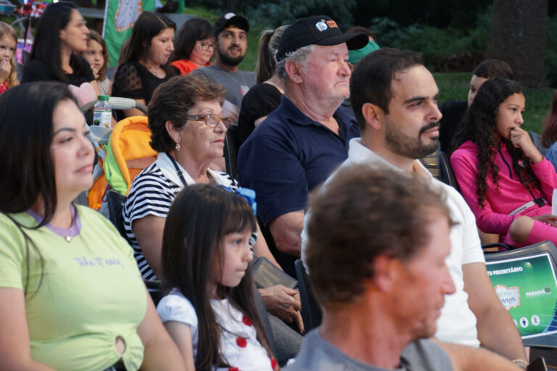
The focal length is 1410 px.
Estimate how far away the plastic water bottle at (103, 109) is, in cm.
866.4
